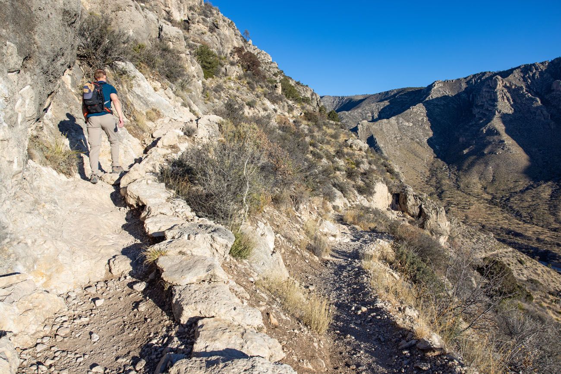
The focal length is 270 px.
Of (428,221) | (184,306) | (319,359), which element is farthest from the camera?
(428,221)

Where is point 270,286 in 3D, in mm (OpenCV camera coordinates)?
(-151, 1489, 4074)

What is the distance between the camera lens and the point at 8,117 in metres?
2.79

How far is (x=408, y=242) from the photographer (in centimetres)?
977

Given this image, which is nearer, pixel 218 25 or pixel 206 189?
pixel 206 189

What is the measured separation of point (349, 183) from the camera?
16766mm

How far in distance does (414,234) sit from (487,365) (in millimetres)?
7707

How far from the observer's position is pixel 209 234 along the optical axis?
3557 mm

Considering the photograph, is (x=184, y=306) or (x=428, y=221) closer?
(x=184, y=306)

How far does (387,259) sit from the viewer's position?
8.34 meters

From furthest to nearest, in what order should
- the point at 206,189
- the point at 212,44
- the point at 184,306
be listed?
the point at 212,44, the point at 206,189, the point at 184,306

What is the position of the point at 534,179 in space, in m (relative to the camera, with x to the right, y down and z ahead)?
(43.97, -1.27, 47.16)

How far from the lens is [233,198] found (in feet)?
16.8

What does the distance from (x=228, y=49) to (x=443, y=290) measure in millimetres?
24308

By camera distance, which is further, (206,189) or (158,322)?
(206,189)

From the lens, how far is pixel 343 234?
10.2 metres

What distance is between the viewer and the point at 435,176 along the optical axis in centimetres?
5328

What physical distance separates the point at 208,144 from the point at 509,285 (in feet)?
52.5

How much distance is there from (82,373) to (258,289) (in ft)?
6.77

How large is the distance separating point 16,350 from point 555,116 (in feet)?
291

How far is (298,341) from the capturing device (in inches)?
125

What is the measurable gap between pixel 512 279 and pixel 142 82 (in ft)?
64.3

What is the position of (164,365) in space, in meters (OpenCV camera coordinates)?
(-0.89, 1.37, 2.10)
